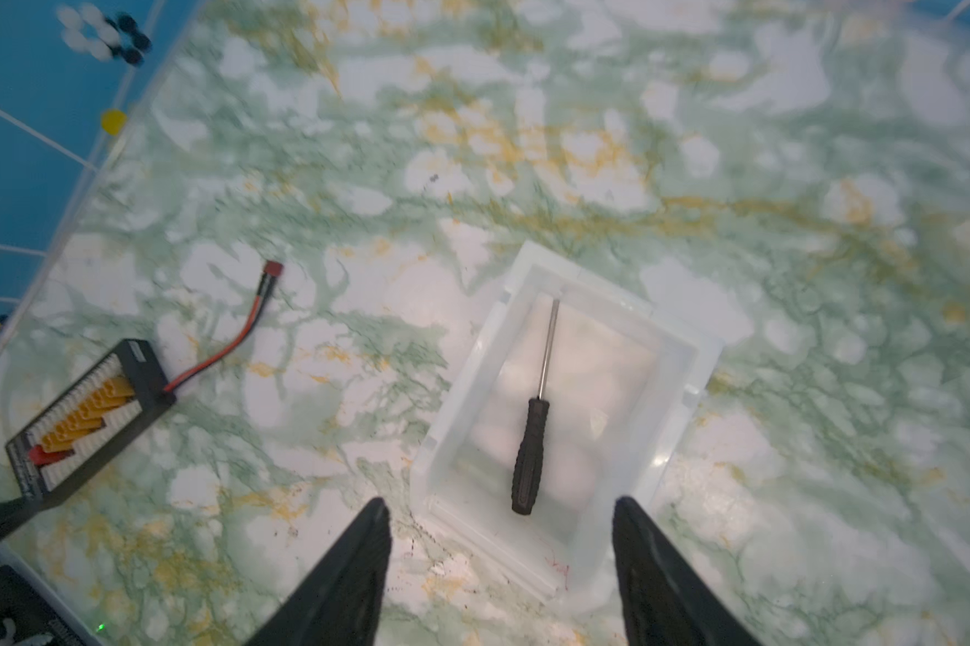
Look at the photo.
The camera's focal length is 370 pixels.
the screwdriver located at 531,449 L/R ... right
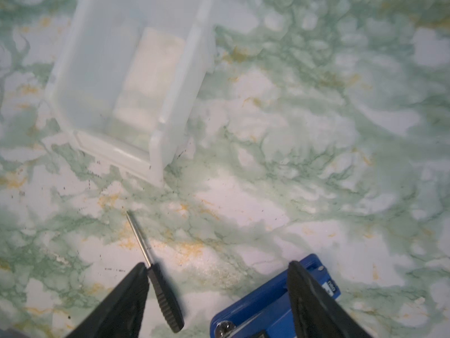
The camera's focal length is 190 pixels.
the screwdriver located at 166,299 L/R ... left
